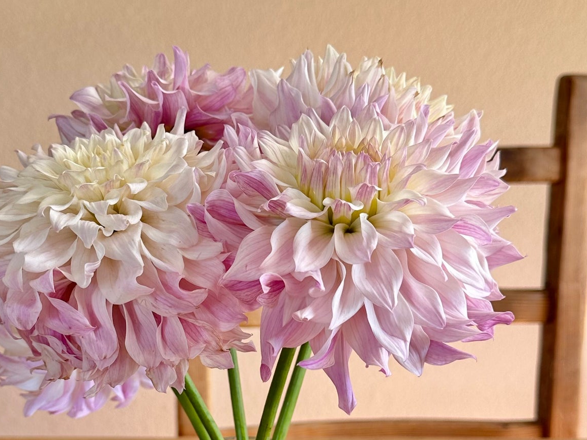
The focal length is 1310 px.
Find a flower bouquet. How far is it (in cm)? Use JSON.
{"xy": [182, 288], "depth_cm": 51.3}
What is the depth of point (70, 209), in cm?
49.6
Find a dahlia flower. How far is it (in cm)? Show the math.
Location: (362, 221)
Endpoints: (297, 62), (420, 371)
Size in the image = √((420 - 297)² + (371 - 62)²) = 333 px
True size ≈ 12.4 cm
Depth = focal length × true size / size in the image = 1310 × 12.4 / 333 = 48.8 cm
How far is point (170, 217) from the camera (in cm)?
49.8
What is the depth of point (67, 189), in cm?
50.3
